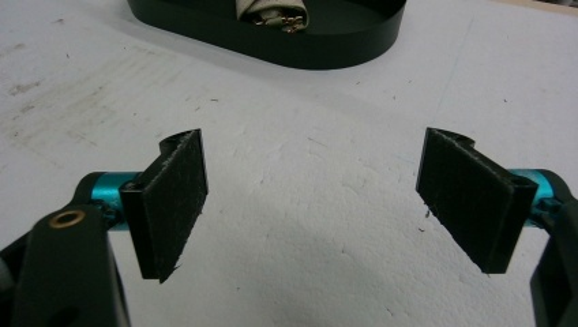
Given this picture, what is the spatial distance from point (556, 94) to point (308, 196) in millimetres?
200

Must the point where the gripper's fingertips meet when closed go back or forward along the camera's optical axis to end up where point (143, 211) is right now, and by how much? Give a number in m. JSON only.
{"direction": "back", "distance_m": 0.045}

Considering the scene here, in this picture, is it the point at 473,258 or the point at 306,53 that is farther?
the point at 306,53

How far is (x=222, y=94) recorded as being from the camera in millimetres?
219

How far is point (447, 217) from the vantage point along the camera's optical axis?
0.096 meters

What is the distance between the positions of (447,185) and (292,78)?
0.528 feet

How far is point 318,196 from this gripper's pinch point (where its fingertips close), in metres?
0.052

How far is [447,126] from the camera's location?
19.4 cm

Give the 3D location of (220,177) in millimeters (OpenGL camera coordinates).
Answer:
(-39, -8, -171)

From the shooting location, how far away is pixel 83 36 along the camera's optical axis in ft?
0.924

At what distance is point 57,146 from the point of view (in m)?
0.189

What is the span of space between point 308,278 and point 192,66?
7.57 inches

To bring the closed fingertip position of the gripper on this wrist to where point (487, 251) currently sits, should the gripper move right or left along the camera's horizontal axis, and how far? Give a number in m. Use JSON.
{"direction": "right", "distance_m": 0.045}

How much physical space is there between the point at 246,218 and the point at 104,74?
18.4 cm

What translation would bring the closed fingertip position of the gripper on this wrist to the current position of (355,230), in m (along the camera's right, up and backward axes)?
(0.025, -0.028, -0.036)

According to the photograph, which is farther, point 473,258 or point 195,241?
point 195,241

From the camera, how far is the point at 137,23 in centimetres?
29.4

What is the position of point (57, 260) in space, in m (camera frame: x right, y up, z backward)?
(-0.041, -0.017, -0.052)

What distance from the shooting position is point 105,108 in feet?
0.695

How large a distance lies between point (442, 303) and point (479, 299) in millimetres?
16

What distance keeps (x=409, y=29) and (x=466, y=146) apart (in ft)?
0.744

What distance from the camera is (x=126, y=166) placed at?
0.578 feet

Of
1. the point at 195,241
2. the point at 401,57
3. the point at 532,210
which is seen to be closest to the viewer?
the point at 532,210

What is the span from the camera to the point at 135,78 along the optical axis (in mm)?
234

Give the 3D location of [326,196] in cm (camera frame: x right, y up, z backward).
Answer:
(2.1, -1.8, -16.2)

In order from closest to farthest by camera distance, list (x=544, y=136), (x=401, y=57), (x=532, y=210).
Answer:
1. (x=532, y=210)
2. (x=544, y=136)
3. (x=401, y=57)

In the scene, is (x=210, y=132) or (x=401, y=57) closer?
(x=210, y=132)
